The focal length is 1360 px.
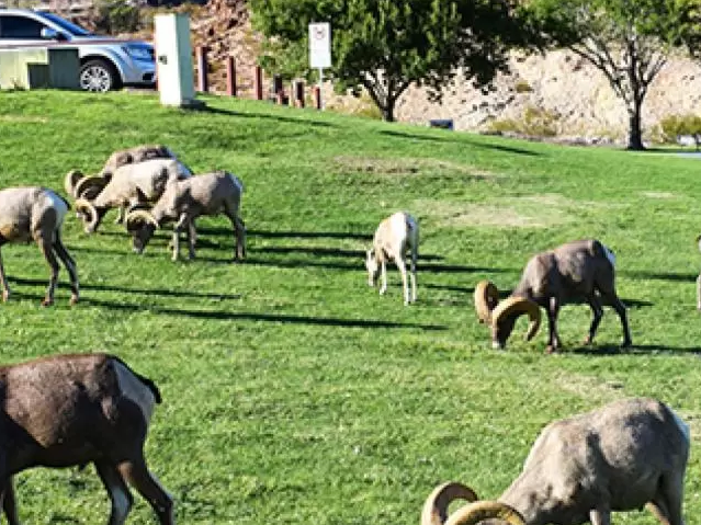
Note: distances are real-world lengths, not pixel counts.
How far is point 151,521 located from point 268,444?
2.11 metres

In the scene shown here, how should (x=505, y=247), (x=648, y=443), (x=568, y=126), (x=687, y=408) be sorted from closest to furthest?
(x=648, y=443) → (x=687, y=408) → (x=505, y=247) → (x=568, y=126)

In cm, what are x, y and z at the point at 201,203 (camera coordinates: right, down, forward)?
(-227, -90, 2066)

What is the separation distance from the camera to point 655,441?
26.9 ft

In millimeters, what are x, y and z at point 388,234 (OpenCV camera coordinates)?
(532, -395, 18788)

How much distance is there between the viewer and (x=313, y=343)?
15.8 meters

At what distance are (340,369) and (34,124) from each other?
17597 millimetres

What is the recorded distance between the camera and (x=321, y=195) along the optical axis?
2638 cm

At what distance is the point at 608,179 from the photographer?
31648 millimetres

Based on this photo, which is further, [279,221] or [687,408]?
[279,221]

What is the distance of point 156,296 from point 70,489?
25.5 ft

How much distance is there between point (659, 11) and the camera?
61.6 metres

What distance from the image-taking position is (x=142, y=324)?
16.2 m

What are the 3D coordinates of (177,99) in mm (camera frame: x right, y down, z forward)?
(-4278, -4036, 33542)

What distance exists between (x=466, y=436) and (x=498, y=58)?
50141 millimetres

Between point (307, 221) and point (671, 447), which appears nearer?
point (671, 447)

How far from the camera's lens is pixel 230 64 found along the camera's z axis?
1769 inches

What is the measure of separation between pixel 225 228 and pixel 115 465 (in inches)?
595

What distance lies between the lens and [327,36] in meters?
42.7

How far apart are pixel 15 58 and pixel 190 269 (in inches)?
746

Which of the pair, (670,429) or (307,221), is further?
(307,221)

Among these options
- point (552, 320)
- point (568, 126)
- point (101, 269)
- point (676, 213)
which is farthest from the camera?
point (568, 126)

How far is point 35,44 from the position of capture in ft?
123
